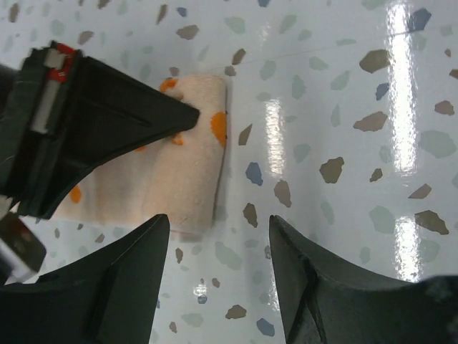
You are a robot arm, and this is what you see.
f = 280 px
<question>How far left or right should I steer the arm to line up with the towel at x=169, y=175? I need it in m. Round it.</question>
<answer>0.04 meters left</answer>
